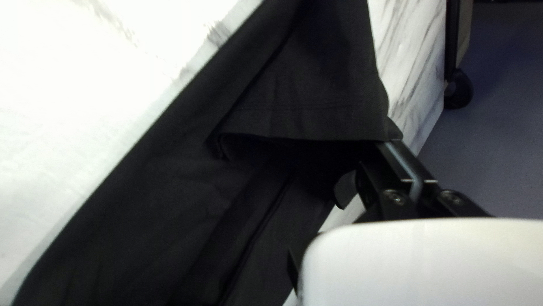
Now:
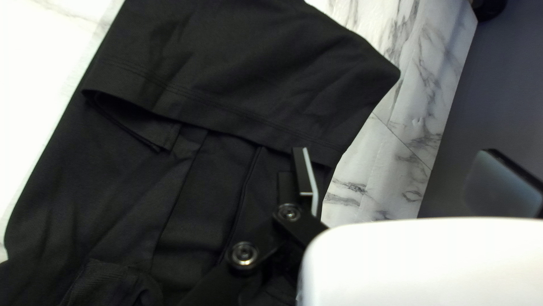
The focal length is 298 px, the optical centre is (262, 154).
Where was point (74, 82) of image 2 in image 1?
[135, 128]
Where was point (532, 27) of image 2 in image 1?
[481, 131]
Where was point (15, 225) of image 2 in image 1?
[30, 289]
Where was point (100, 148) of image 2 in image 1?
[141, 203]
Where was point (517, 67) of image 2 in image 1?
[463, 161]
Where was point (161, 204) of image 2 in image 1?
[181, 264]
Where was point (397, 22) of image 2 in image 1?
[398, 102]
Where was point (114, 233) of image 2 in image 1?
[129, 294]
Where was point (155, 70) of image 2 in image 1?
[221, 131]
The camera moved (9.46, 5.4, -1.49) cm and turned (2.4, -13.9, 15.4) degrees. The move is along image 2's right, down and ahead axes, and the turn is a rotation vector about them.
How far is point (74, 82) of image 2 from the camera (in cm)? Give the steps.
In image 1: (135, 128)
Lens distortion: small
Without the rotation = (135, 128) rotated by (-2.4, 13.9, -15.4) degrees = (213, 165)
Parallax in x = 213 − 74 = 139 px
Pixels from centre = 213 − 262 = -49 px
Depth = (focal length × move right − pixels from centre × move ahead) ÷ parallax = (298 × 9.46 − (-49) × (-1.49)) ÷ 139 = (2819.08 − 73.01) ÷ 139 = 2746.07 ÷ 139 = 19.8 cm
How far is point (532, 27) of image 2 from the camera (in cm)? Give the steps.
In image 1: (481, 131)
Lens distortion: small
Without the rotation = (481, 131) rotated by (-2.4, 13.9, -15.4) degrees = (599, 57)
Parallax in x = 599 − 532 = 67 px
Pixels from centre = 599 − 262 = 337 px
Depth = (focal length × move right − pixels from centre × move ahead) ÷ parallax = (298 × 9.46 − 337 × (-1.49)) ÷ 67 = (2819.08 − (-502.13)) ÷ 67 = 3321.21 ÷ 67 = 49.6 cm
